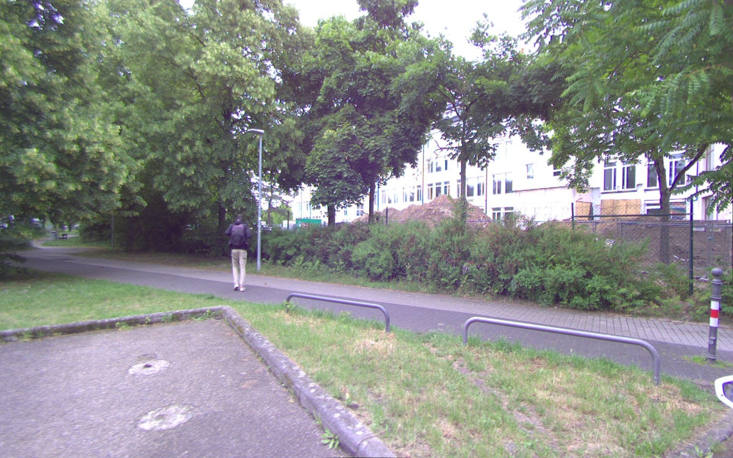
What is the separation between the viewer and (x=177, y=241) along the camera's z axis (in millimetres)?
23222

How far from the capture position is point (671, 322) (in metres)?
6.39

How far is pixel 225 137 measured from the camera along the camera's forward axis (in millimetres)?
14612

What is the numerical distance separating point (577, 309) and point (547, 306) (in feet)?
1.69

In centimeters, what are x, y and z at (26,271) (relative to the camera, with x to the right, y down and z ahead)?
(-1000, 111, 1097)

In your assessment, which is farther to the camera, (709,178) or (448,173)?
(448,173)

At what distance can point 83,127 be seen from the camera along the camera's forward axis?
9.81m

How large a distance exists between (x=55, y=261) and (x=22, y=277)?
4.77 meters

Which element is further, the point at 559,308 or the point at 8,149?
the point at 8,149

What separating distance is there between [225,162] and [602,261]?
13.1 metres

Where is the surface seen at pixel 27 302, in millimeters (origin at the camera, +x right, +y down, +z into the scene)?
(-6175, 1219, 6793)

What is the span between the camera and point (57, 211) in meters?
10.1

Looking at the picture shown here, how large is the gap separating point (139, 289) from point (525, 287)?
27.3ft

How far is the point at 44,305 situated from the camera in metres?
6.35

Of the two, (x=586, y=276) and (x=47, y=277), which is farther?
(x=47, y=277)

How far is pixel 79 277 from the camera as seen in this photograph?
33.6 feet

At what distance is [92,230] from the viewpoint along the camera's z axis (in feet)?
92.8

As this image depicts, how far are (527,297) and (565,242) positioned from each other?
1354 millimetres

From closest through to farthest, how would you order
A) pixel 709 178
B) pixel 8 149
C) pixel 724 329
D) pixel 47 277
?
pixel 724 329 → pixel 709 178 → pixel 8 149 → pixel 47 277

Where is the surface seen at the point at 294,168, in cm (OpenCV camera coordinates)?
(-293, -238, 1463)

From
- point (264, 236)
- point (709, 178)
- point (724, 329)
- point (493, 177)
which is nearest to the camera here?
point (724, 329)

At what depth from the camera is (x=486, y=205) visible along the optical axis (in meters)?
50.1

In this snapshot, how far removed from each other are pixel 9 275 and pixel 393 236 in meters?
11.1
